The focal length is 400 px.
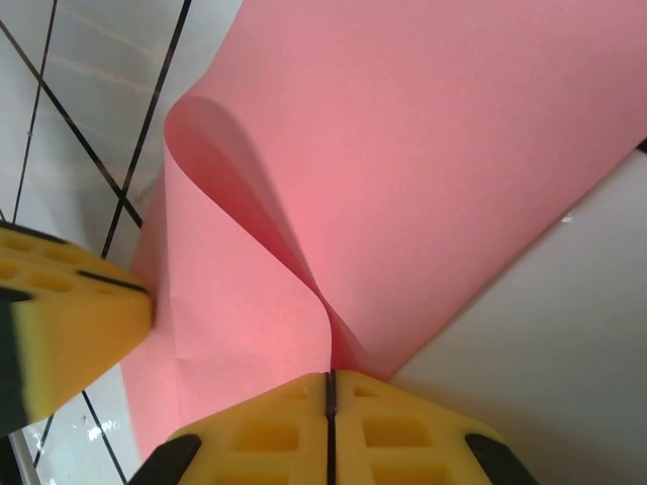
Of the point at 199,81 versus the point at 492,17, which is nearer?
the point at 492,17

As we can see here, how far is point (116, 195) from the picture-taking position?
15.7 centimetres

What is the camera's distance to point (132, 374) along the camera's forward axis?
15.3 cm

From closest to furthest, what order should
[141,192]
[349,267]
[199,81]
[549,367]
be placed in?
[549,367], [349,267], [199,81], [141,192]

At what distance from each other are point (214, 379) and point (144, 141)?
0.287 ft

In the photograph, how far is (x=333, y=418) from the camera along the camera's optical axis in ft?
0.237

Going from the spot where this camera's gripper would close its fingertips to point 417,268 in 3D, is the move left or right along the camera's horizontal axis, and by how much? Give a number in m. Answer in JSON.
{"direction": "right", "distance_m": 0.017}

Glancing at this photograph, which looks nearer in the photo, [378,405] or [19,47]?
[378,405]

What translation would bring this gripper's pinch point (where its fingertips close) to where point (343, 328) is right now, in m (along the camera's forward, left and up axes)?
(0.000, -0.003, 0.015)

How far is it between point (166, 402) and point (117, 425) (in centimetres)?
5.3

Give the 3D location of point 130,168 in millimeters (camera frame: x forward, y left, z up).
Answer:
(150, 72, 30)

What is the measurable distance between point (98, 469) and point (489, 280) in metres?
0.201

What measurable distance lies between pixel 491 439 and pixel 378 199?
0.049 meters

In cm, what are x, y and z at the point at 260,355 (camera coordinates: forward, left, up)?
(10.5, 1.7, -2.9)

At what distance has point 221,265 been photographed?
4.41 inches

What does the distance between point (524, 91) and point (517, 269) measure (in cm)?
3.1

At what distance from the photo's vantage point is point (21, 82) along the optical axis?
214 millimetres

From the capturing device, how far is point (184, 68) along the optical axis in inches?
4.95

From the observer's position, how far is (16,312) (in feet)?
0.308

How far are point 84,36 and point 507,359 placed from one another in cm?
19.7

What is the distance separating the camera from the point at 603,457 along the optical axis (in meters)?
0.065

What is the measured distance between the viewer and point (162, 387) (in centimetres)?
13.7

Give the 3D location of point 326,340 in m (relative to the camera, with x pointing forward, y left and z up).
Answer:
(0.095, -0.001, -0.022)

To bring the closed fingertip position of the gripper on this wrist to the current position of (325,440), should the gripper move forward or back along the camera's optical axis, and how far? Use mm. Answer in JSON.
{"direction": "back", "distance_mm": 30}

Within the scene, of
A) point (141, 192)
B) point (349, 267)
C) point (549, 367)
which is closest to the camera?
point (549, 367)

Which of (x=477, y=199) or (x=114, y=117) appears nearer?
(x=477, y=199)

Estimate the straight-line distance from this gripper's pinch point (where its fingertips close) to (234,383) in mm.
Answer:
33
